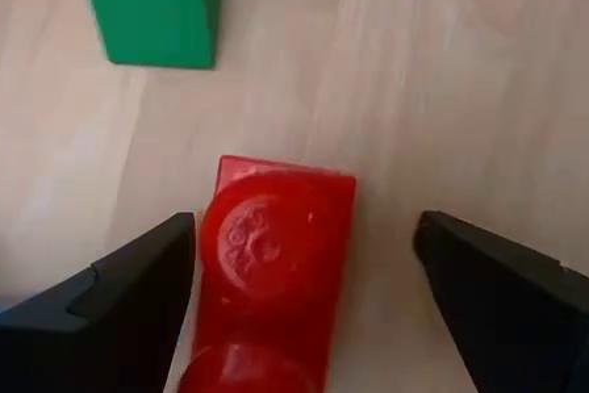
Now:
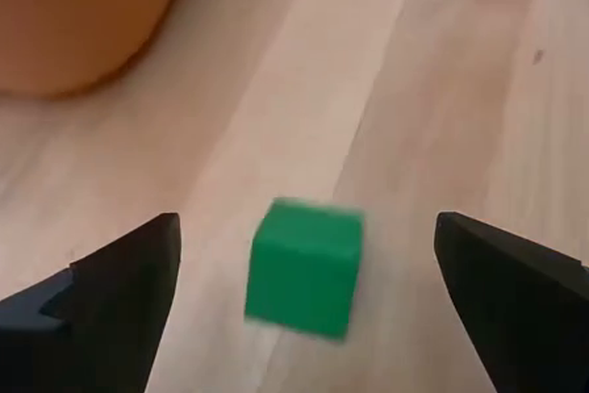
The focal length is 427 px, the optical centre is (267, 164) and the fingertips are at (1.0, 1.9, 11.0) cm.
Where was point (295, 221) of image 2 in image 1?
out of view
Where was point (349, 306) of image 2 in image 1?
[215, 22]
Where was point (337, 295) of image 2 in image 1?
[188, 5]
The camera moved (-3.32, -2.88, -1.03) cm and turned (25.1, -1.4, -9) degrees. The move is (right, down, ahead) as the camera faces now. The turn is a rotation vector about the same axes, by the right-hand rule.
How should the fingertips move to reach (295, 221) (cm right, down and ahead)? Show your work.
Same point in image 1: out of view, so can't triangulate
Depth by eye ≈ 13.3 cm
Right of the camera = (x - centre x) × depth / focal length = (295 - 267) × 13.3 / 427 = 0.9 cm
Down from the camera = (y - centre y) × depth / focal length = (221 - 164) × 13.3 / 427 = 1.8 cm
From the fingertips = (right, down, depth) - fingertips = (0.9, 1.8, 13.3) - (1.0, 1.9, 11.0) = (-0.1, -0.1, 2.3) cm
Between the fingers? no
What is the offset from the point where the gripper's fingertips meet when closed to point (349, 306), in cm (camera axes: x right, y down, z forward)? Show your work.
Same point in image 1: (215, 22)
Lens distortion: small
Corrected for the turn = (215, 22) rotated by (-25.1, 1.4, 9) degrees = (235, 208)
Shift in x = 235 - 349 = -114 px
Pixels from centre = 235 - 267 = -32 px
Depth = (focal length × move right - pixels from centre × move ahead) / shift = (427 × (-3.32) - (-32) × (-1.03)) / (-114) = (-1417.64 - 32.96) / (-114) = -1450.6 / (-114) = 12.7 cm
Right of the camera = (x - centre x) × depth / focal length = (349 - 267) × 12.7 / 427 = 2.4 cm
Down from the camera = (y - centre y) × depth / focal length = (306 - 164) × 12.7 / 427 = 4.2 cm
From the fingertips = (right, down, depth) - fingertips = (2.4, 4.2, 12.7) - (1.0, 1.9, 11.0) = (1.4, 2.3, 1.7) cm
Between the fingers? no
